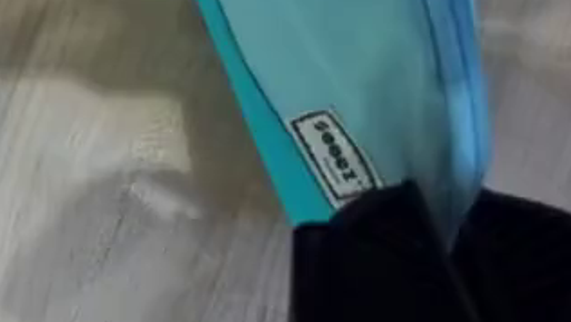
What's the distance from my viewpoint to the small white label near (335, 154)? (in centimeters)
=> ~20.0 centimeters.
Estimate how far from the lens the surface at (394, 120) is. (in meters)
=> ~0.185 meters.
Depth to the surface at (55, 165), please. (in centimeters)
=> ~23.9 centimeters.
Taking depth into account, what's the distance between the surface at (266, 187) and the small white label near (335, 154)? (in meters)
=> ~0.060 meters.
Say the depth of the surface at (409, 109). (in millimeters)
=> ~182 millimeters.
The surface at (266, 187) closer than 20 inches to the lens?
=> Yes.
